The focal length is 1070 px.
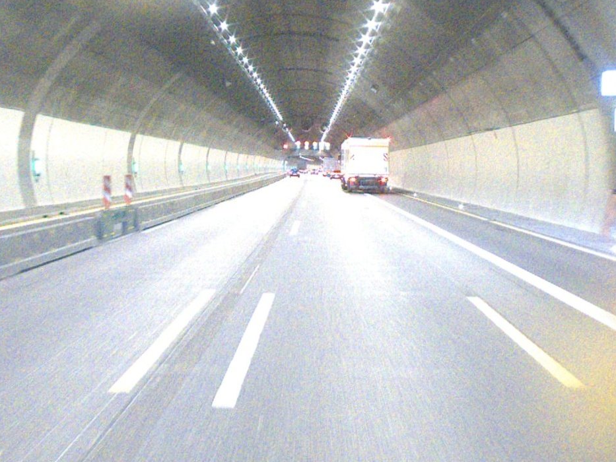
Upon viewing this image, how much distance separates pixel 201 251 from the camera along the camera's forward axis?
19.6 meters

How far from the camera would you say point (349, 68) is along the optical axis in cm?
6764

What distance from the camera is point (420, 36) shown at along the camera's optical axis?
41580mm

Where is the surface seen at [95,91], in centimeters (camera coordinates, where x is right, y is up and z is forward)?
(-835, 525, 4199)

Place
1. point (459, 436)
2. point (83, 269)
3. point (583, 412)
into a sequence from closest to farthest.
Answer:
point (459, 436) < point (583, 412) < point (83, 269)

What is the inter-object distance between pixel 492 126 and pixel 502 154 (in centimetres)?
132

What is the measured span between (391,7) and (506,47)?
731cm

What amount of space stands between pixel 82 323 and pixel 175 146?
2428 inches

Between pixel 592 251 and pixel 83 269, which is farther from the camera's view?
pixel 592 251

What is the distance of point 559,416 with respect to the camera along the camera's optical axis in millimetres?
6797

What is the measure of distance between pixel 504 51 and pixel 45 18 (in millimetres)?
13634

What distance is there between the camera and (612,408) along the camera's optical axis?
7.05 meters

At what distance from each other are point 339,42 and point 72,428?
50.4 metres

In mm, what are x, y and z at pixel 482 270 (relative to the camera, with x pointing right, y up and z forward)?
(2725, -587, 16557)

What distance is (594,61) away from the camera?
2460 centimetres

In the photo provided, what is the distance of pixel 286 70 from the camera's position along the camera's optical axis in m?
75.5

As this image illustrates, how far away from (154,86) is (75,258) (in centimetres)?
3483

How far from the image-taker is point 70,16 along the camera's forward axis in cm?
3175

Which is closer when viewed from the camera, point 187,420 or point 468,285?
point 187,420

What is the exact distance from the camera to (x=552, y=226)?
29278 millimetres

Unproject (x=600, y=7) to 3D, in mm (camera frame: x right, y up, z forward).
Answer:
(6078, 4419, 21733)

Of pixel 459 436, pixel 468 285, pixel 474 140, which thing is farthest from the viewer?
pixel 474 140

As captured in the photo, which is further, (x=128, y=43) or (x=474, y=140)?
(x=474, y=140)
